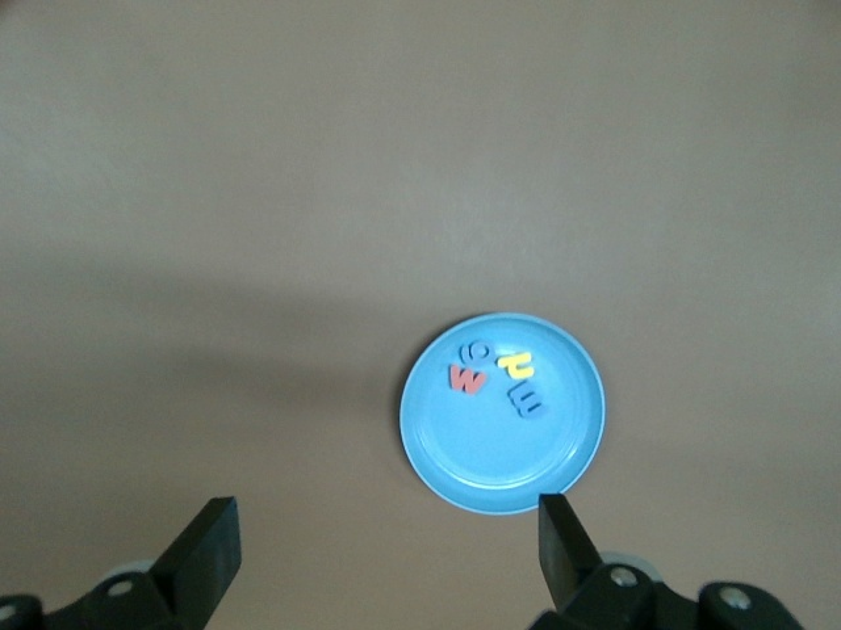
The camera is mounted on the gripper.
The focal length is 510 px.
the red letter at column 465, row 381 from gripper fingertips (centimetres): 33.0
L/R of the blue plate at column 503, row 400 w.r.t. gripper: right
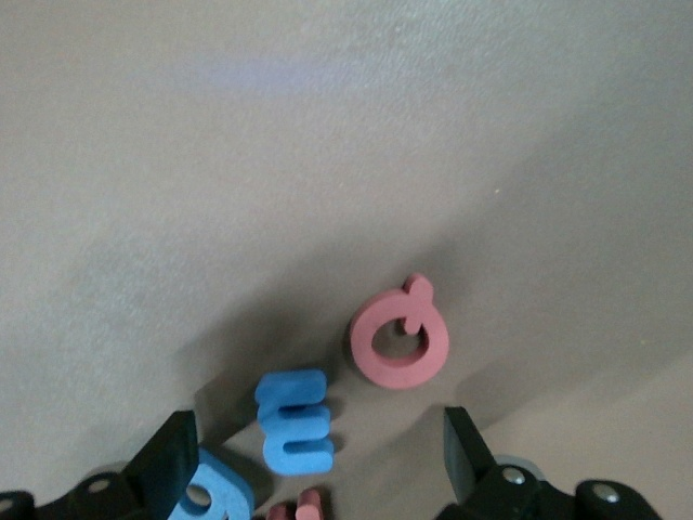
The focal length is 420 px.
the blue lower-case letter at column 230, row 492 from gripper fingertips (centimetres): 4.2
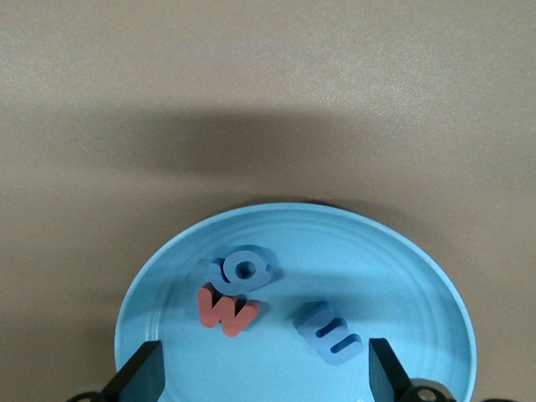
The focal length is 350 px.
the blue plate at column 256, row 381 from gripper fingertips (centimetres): 6.6
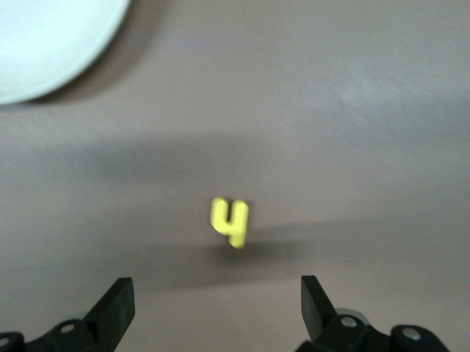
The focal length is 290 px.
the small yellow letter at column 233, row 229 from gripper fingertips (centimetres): 4.3
